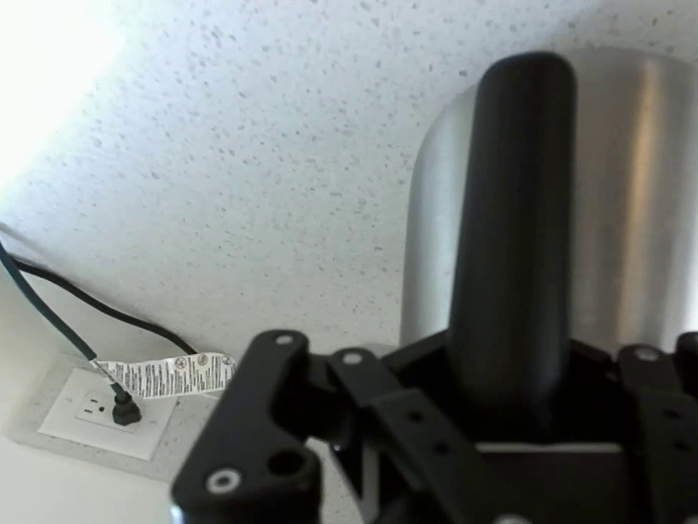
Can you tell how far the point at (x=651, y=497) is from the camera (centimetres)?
7.2

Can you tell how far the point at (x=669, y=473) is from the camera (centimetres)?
7.6

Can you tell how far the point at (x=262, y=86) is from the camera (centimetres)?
27.8

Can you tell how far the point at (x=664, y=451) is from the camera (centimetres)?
8.1

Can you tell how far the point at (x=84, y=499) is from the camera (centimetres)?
58.3

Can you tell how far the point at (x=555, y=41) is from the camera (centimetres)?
22.4

